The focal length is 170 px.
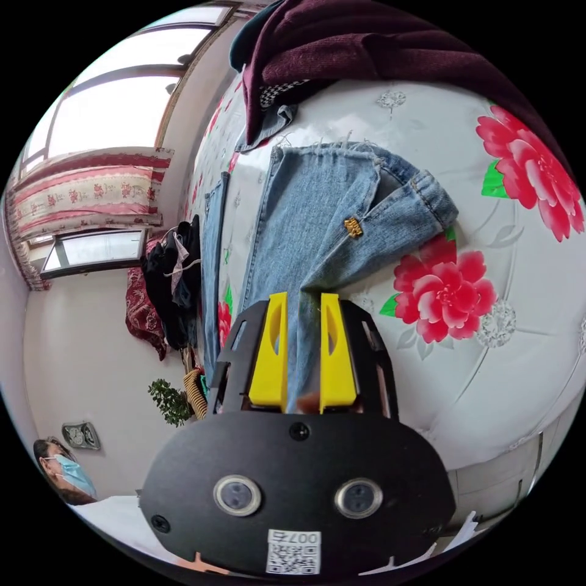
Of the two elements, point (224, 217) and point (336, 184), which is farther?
point (224, 217)

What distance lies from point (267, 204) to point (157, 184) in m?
1.94

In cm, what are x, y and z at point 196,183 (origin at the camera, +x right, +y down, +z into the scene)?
(-70.2, -82.5, 95.6)

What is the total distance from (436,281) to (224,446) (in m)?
0.17

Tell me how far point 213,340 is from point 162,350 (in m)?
1.65

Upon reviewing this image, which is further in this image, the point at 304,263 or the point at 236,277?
the point at 236,277

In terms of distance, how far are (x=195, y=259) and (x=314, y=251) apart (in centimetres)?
77.8

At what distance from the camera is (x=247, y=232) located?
356 millimetres

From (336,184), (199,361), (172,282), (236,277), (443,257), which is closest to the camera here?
(443,257)

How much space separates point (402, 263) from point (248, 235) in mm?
313

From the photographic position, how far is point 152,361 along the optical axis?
1.53 meters

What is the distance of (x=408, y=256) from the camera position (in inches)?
5.31

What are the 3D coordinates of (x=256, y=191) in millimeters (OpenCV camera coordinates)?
(-83, -228, 323)

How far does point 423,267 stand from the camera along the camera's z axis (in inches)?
4.92

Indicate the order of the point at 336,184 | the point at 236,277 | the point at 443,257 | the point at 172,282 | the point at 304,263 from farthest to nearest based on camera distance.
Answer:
the point at 172,282
the point at 236,277
the point at 304,263
the point at 336,184
the point at 443,257

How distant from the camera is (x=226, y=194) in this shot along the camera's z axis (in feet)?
1.52

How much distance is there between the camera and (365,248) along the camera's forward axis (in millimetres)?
147

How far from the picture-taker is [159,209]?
4.680ft

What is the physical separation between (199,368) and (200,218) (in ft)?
3.48

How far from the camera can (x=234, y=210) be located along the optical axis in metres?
0.41

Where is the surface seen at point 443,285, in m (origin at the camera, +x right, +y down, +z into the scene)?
(0.126, -0.011, 0.113)

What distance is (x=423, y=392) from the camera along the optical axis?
125mm

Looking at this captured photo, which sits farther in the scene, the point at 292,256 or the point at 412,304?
the point at 292,256
